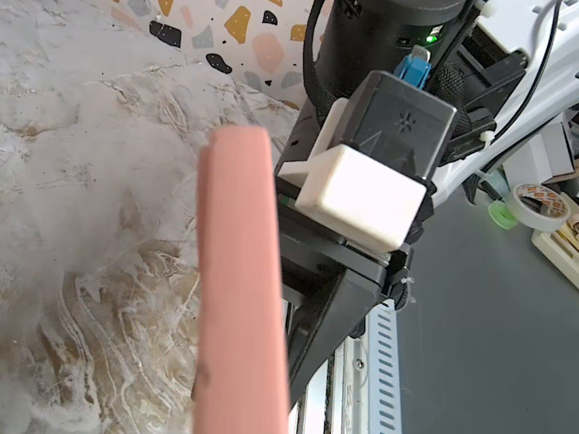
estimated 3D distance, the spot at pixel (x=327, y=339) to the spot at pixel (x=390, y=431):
12 inches
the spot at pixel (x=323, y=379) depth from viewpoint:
17 inches
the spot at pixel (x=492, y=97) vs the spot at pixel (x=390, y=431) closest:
the spot at pixel (x=492, y=97)
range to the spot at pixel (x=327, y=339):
8 inches
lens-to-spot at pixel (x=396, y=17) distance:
8 inches
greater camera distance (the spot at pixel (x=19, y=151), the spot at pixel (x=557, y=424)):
the spot at pixel (x=557, y=424)
